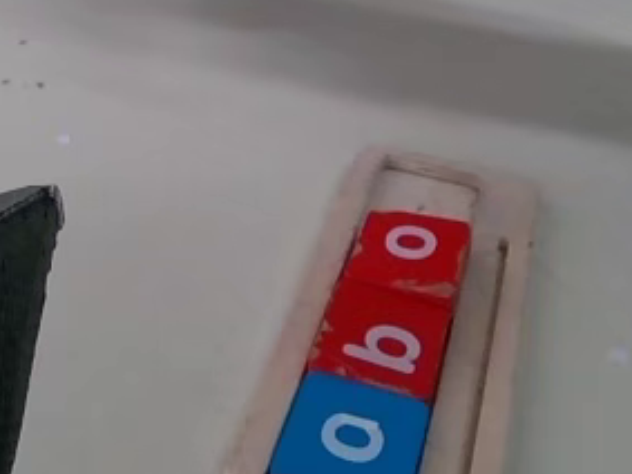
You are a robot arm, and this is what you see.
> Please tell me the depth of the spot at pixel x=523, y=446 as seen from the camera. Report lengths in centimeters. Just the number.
22.1
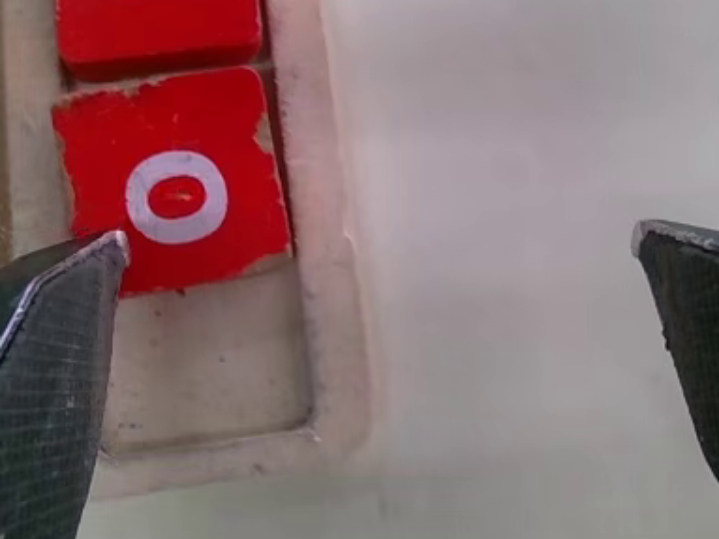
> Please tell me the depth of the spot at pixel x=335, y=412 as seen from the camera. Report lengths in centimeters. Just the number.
11.3
